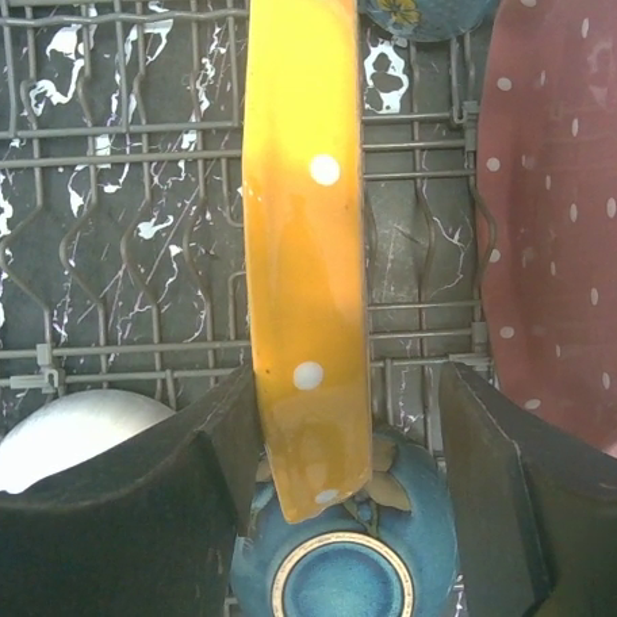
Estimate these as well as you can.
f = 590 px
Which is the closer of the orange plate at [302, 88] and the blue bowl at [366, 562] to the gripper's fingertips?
orange plate
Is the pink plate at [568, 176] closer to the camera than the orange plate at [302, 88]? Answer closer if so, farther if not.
farther
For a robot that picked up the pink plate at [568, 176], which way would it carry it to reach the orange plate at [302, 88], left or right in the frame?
left
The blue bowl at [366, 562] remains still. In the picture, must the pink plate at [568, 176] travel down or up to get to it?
down
